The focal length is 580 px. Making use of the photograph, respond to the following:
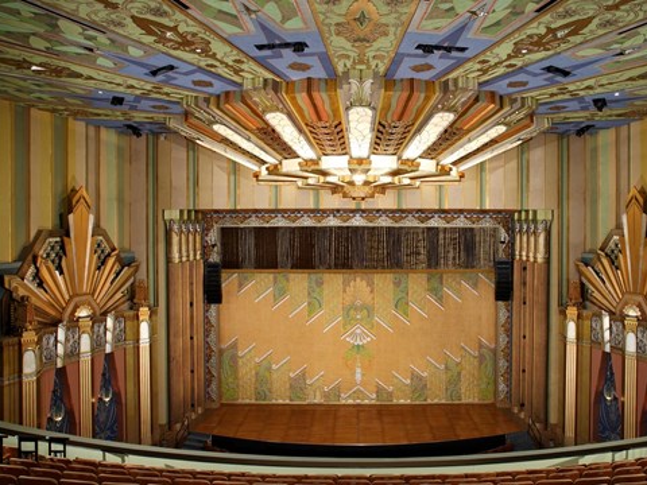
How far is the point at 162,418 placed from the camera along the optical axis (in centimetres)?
1329

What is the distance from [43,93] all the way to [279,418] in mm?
8991

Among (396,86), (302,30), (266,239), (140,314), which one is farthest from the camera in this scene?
(266,239)

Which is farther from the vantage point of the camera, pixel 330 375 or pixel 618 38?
pixel 330 375

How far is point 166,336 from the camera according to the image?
13417 millimetres

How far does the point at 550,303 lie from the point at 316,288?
5712mm

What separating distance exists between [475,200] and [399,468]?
25.1 ft

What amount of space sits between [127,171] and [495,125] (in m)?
8.35

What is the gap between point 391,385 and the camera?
14971 mm

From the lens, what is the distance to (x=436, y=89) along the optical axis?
6393mm

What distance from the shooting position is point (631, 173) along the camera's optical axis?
10.8m

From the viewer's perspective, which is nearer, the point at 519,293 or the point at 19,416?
the point at 19,416

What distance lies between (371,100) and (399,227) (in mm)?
7986

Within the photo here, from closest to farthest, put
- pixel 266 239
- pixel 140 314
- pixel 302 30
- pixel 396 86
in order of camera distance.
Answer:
1. pixel 302 30
2. pixel 396 86
3. pixel 140 314
4. pixel 266 239

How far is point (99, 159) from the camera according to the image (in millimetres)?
11800

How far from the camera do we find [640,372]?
10.2 metres

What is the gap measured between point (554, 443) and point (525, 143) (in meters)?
6.68

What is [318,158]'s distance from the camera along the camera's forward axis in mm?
8447

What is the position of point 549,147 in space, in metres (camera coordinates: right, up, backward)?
(4.99, 2.10, -12.56)

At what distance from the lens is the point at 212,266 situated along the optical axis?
46.6 feet

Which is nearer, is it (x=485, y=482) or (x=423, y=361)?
(x=485, y=482)

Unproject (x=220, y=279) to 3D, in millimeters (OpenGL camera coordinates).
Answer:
(-2492, -900, -14257)

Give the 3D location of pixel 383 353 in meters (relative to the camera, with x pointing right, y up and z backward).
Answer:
(1.56, -2.87, -14.92)
